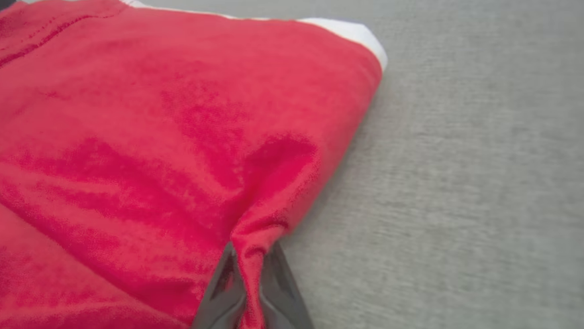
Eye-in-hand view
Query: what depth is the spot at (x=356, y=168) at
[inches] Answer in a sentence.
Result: From where the picture was taken, the spot at (x=356, y=168) is about 4.4 in away.
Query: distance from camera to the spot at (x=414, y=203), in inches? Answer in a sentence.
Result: The depth of the spot at (x=414, y=203) is 3.9 in.
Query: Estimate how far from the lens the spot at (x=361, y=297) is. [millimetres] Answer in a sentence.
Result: From the lens, the spot at (x=361, y=297) is about 81 mm away.
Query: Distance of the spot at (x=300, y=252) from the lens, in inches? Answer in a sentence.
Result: The spot at (x=300, y=252) lies at roughly 3.7 in from the camera.
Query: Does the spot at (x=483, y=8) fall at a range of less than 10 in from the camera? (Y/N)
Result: Y.
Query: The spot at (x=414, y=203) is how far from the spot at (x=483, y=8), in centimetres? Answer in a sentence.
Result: From the spot at (x=483, y=8) to the spot at (x=414, y=203) it is 11.8 cm.
